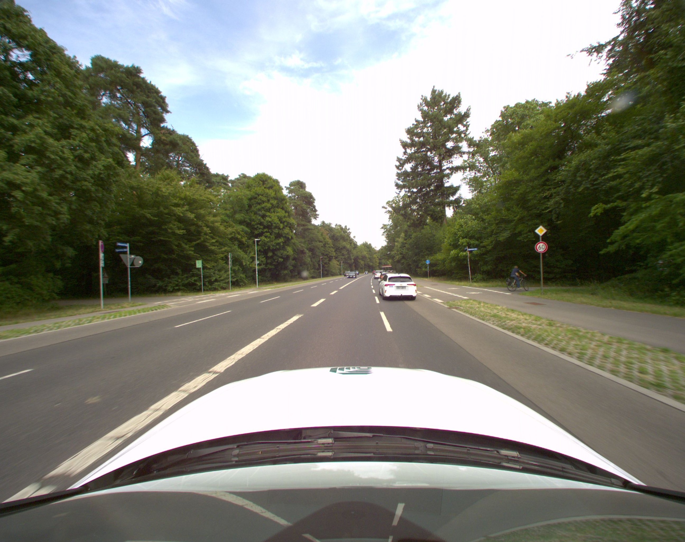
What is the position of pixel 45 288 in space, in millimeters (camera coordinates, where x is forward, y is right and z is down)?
(12830, -15105, 929)

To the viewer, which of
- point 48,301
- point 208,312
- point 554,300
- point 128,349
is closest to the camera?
point 128,349

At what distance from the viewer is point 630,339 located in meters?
5.32

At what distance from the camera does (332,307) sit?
36.7 feet

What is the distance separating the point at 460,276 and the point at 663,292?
18915 mm

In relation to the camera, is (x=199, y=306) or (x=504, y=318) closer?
(x=504, y=318)

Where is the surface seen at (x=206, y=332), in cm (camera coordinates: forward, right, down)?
(664, -365, 160)

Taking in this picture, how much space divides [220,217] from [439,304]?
22386 mm

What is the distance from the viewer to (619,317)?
24.7 ft

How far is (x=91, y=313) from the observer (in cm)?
1161

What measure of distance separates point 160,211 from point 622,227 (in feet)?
94.6

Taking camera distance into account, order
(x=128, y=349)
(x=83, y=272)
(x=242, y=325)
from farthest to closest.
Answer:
(x=83, y=272) → (x=242, y=325) → (x=128, y=349)

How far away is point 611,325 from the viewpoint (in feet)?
21.8

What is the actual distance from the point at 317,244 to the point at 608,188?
56.8 m

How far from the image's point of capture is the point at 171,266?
76.1 ft

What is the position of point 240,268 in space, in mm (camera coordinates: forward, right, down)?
(30634, -12720, -162)

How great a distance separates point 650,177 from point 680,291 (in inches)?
156

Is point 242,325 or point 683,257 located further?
point 683,257

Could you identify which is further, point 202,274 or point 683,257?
point 202,274

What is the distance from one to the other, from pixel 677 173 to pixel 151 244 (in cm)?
3271

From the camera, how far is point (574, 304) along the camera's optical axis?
33.8 feet

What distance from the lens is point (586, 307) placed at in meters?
9.46

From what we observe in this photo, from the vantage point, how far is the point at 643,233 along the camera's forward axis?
898cm
